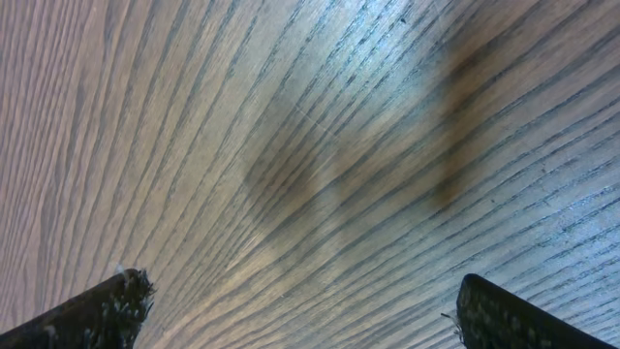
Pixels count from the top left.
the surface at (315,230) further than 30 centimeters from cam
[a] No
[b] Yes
a
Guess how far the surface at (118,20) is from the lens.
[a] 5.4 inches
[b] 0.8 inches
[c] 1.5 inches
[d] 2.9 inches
a
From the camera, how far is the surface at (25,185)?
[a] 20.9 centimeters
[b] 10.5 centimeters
a
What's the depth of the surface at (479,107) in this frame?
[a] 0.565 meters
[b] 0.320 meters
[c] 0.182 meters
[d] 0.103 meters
d
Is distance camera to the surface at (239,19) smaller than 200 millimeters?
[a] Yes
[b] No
a
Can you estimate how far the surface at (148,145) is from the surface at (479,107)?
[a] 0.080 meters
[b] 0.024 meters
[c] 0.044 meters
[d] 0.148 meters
d
